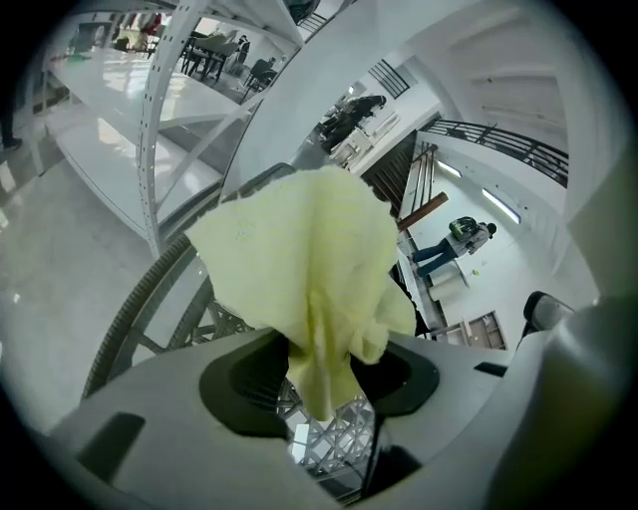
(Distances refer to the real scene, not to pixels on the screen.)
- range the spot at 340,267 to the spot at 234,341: 0.077 meters
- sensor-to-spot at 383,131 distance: 2.313 meters
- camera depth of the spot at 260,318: 0.092 meters
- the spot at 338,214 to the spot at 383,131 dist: 3.423 meters
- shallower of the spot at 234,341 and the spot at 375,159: the spot at 234,341
